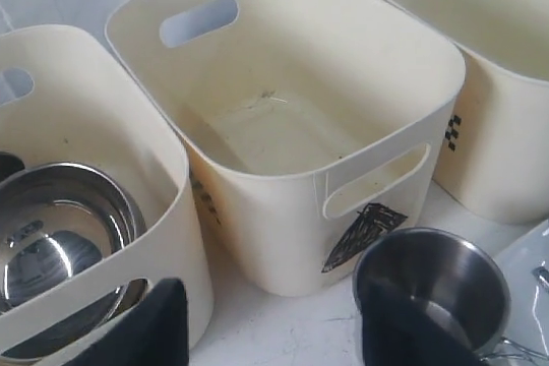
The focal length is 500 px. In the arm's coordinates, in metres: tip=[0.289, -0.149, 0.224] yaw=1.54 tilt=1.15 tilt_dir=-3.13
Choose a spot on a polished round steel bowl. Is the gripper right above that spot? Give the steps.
Polished round steel bowl: at (56, 218)
Going straight down, the gripper lands: below the image
Error right in the image ≈ -0.150 m
Error up in the image ≈ 0.150 m
Image right, in the arm's axes = (cos(yaw), sin(yaw)) = (cos(1.54), sin(1.54)) = (0.031, 1.000)
Image up, in the arm's axes = (-sin(yaw), cos(yaw)) = (-1.000, 0.031)
Move = error right · image right + error up · image up = -0.150 · (0.031, 1.000) + 0.150 · (-1.000, 0.031) = (-0.155, -0.145) m
Target = tip + move = (0.289, -0.149) + (-0.155, -0.145) = (0.134, -0.294) m
Length of the move = √((-0.155)² + (-0.145)²) = 0.212 m
Lined up (within 0.02 m)? 0.212 ≥ 0.02, so no
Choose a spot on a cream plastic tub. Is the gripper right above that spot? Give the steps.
Cream plastic tub: at (308, 107)
Going straight down, the gripper lands: below the image
Error right in the image ≈ 0.021 m
Error up in the image ≈ 0.351 m
Image right, in the arm's axes = (cos(yaw), sin(yaw)) = (cos(1.54), sin(1.54)) = (0.031, 1.000)
Image up, in the arm's axes = (-sin(yaw), cos(yaw)) = (-1.000, 0.031)
Move = error right · image right + error up · image up = 0.021 · (0.031, 1.000) + 0.351 · (-1.000, 0.031) = (-0.350, 0.032) m
Target = tip + move = (0.289, -0.149) + (-0.350, 0.032) = (-0.061, -0.117) m
Length of the move = √((-0.350)² + 0.032²) = 0.351 m
Lined up (within 0.02 m)? 0.351 ≥ 0.02, so no
